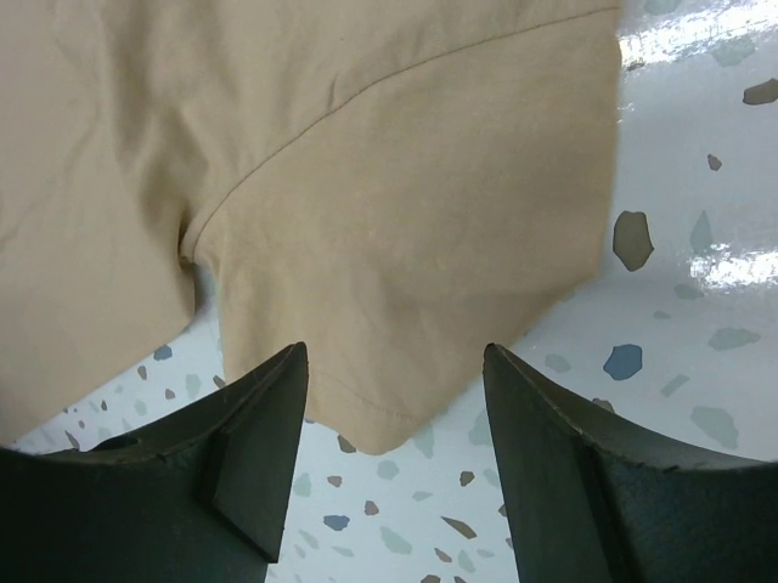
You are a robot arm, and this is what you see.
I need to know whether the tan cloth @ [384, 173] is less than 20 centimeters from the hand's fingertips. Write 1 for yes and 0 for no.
1

